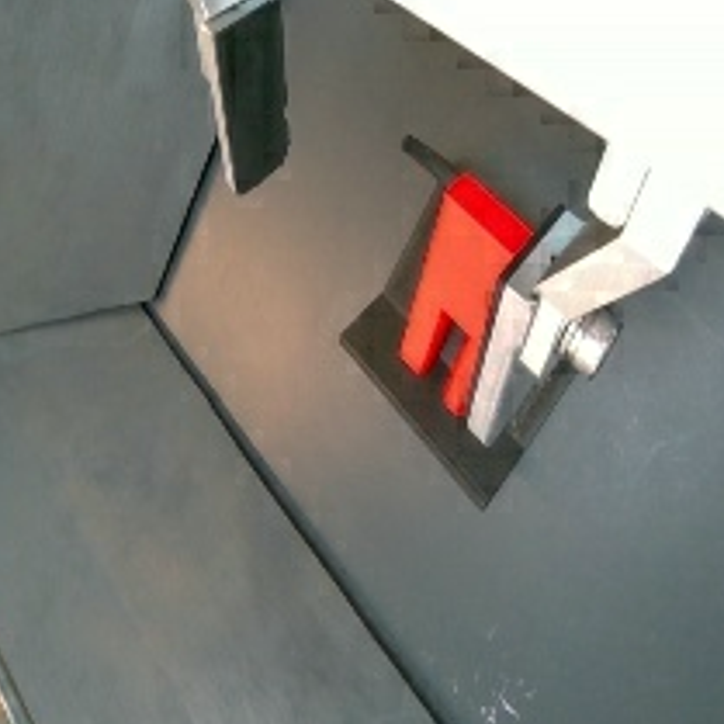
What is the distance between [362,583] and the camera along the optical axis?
1.298ft

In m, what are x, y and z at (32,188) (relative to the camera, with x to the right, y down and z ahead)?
(-0.259, -0.102, 0.412)

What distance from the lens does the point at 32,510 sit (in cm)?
40.0

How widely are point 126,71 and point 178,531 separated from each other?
26.1 cm

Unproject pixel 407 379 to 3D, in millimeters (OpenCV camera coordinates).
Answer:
(28, 8, 340)

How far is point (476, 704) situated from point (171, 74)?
40.1 centimetres

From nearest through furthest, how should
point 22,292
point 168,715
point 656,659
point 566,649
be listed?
1. point 656,659
2. point 566,649
3. point 168,715
4. point 22,292

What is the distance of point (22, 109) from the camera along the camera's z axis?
1.278 feet

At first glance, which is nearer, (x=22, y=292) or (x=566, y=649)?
(x=566, y=649)

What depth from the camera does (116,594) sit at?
381 millimetres

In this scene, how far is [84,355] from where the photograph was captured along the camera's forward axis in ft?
1.485

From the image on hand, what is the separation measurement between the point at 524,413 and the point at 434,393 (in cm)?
5.4

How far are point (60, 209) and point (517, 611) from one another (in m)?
0.408

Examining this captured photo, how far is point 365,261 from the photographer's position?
378mm

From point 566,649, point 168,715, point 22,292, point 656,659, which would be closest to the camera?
point 656,659

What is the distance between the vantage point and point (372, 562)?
39.0 centimetres

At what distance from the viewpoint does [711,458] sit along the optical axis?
29.4 centimetres

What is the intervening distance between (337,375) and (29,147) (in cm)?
27.0

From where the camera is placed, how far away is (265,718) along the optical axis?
35.8cm

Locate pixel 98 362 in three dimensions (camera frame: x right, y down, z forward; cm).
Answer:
(-22.5, 0.0, 45.1)

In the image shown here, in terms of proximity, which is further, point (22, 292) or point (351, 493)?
point (22, 292)

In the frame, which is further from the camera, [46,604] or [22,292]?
[22,292]

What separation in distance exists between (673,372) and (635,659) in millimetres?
127
